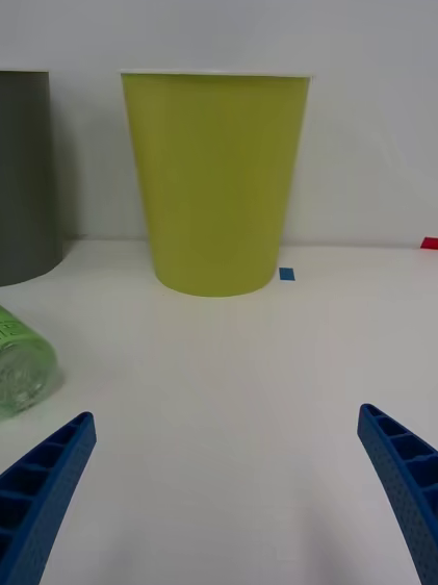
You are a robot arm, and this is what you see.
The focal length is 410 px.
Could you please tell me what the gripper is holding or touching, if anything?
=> The gripper isn't holding or touching anything.
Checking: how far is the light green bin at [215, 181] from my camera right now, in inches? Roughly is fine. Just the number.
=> 16
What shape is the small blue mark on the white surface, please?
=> Roughly square
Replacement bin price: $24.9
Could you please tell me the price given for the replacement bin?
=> $24.9
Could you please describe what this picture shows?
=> Between two blue gripper fingers, a white surface holds a yellow-green bin, a dark gray bin and a partly visible green transparent bottle, with small blue and red marks near the white wall.
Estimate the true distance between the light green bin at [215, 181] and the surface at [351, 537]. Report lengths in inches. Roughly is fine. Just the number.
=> 12
